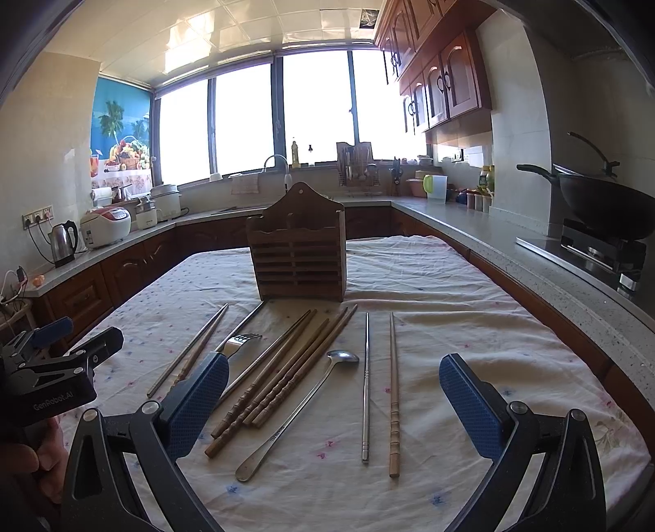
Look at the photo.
Query: The spot at pixel (260, 283) is how far from the spot at pixel (377, 262) in cm? Reply in plain English.
Result: As the crow flies, the spot at pixel (377, 262) to the spot at pixel (260, 283) is 26.3 cm.
Query: Estimate the camera's range to the wooden holder. Report lengths in cm. Reply in plain English.
Result: The estimated depth of the wooden holder from the camera is 37.8 cm.
